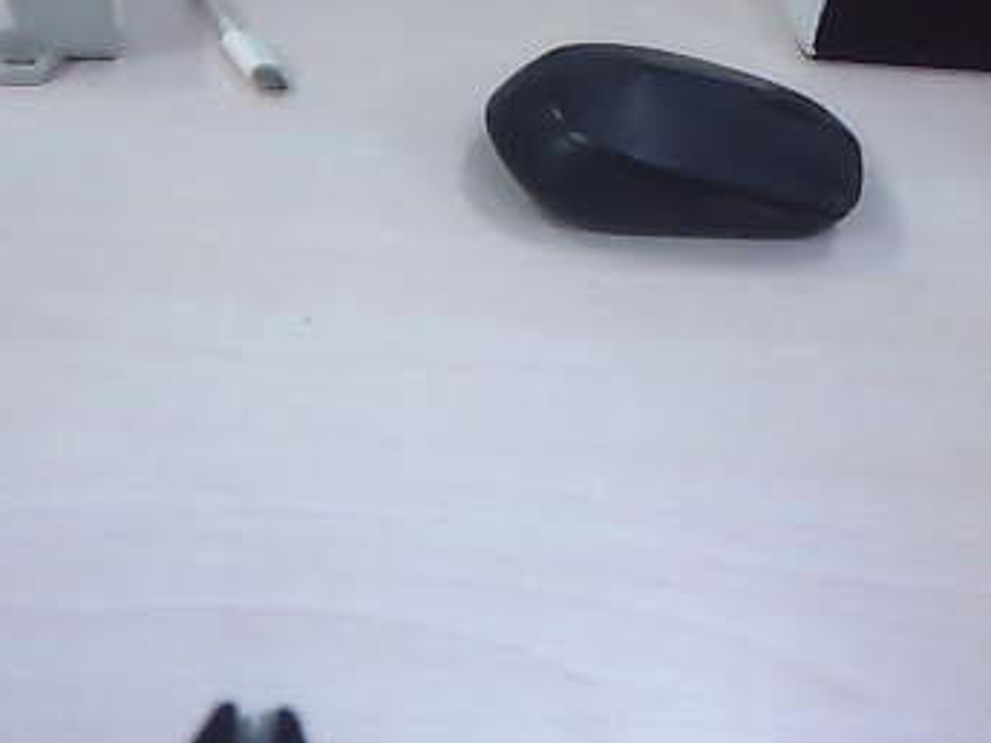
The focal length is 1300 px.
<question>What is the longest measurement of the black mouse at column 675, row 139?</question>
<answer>97mm</answer>
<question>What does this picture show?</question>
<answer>A black computer mouse sits on a pale tabletop, with a white cable end and parts of other objects along the top edge.</answer>
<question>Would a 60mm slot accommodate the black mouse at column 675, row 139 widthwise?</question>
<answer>yes</answer>
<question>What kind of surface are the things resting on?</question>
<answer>They are on a pale tabletop with a faint wood-like grain.</answer>
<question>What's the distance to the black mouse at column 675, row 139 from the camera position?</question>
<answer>321mm</answer>
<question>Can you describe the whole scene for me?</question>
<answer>A dark computer mouse rests on a light, faintly grained surface toward the upper right. Along the top edge are part of a pale grey or white object, the end of a white cable, and the corner of a black and white object. Two dark gripper tips poke in at the bottom left, and the middle of the surface is mostly empty.</answer>
